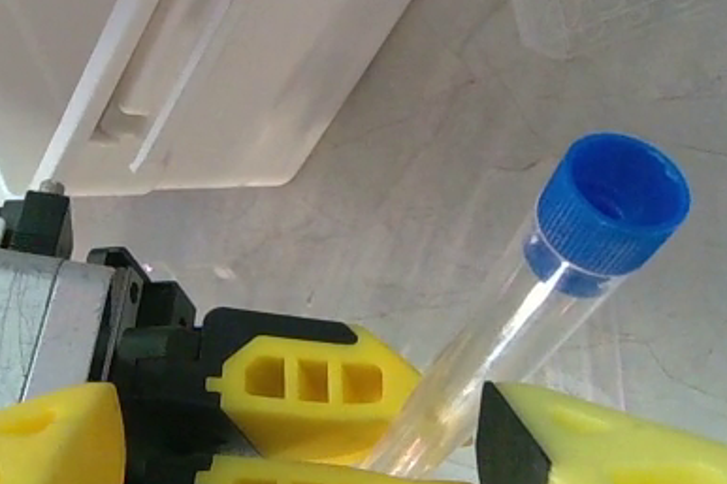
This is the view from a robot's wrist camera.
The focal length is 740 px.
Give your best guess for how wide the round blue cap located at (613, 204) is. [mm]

roughly 14 mm

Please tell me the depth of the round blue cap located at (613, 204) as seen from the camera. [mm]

91 mm.

